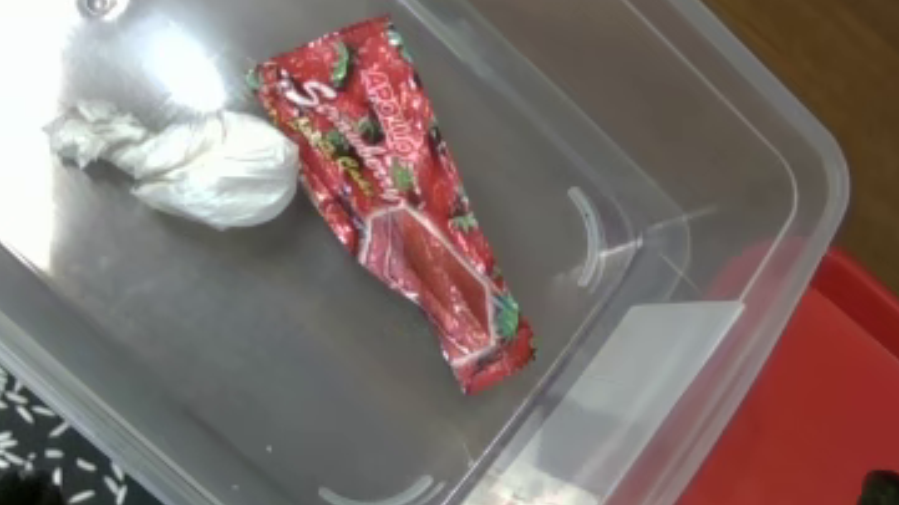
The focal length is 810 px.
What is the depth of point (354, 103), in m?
0.29
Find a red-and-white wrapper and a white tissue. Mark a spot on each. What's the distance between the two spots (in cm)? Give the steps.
Red-and-white wrapper: pixel (402, 187), depth ≈ 28.4 cm
White tissue: pixel (178, 165), depth ≈ 24.7 cm
Difference in the image plane ≈ 6.6 cm
Depth difference = 28.4 - 24.7 = 3.7 cm
Total distance = sqrt(difference in the image plane^2 + depth difference^2) = sqrt(6.6^2 + 3.7^2) = 7.6 cm
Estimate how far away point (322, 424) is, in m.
0.27
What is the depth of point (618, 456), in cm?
21.6
